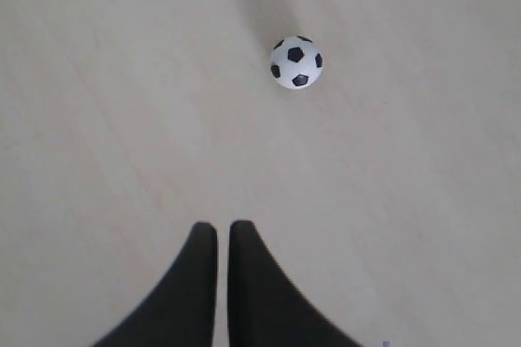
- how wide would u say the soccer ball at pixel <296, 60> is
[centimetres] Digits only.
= 3.2
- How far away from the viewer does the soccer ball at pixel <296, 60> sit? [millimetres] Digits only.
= 291
